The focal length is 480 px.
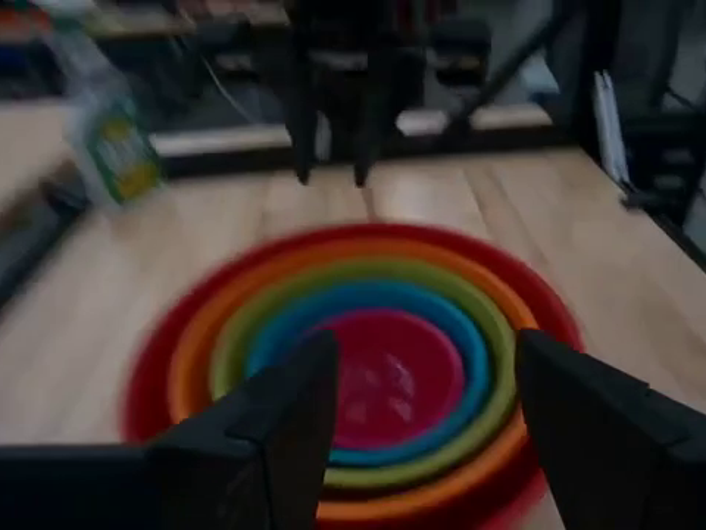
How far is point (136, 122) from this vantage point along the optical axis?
61.7cm

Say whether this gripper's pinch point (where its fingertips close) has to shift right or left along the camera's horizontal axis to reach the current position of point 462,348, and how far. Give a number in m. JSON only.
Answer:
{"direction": "right", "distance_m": 0.054}

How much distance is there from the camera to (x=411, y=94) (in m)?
0.301

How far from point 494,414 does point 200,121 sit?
3226 mm

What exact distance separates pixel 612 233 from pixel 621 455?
1.704 ft

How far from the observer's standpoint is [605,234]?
0.511m

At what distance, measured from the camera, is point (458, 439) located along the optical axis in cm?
24.2

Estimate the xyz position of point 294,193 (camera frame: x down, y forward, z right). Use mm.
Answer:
(-96, 654, -77)

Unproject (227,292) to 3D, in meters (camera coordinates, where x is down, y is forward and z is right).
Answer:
(0.019, 0.335, -0.085)

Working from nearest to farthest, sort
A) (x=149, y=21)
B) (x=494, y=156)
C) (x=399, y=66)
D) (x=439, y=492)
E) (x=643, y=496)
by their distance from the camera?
(x=643, y=496) → (x=439, y=492) → (x=399, y=66) → (x=494, y=156) → (x=149, y=21)

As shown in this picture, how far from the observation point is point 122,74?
0.593m

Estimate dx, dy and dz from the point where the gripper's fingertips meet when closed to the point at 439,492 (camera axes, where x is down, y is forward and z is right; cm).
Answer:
(8.1, 10.0, 1.9)

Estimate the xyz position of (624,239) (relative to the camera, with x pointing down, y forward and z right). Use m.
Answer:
(-0.029, 0.500, 0.300)

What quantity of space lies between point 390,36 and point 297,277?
0.175m

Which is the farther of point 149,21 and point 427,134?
point 149,21

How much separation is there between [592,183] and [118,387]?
1.916 feet

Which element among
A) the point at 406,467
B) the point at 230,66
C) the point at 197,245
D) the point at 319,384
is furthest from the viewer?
the point at 197,245

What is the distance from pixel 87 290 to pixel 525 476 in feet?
1.582

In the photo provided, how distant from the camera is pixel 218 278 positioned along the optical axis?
1.126 feet

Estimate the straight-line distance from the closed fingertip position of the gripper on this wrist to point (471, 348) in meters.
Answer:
0.211

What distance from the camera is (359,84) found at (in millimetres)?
312

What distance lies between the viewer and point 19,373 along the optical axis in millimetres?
436

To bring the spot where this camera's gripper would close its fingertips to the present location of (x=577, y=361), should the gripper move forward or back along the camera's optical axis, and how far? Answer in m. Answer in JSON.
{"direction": "back", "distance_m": 0.024}

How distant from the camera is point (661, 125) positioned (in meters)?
0.683

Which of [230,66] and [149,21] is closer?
[230,66]

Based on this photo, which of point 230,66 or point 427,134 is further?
point 427,134

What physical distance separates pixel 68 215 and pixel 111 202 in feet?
0.195
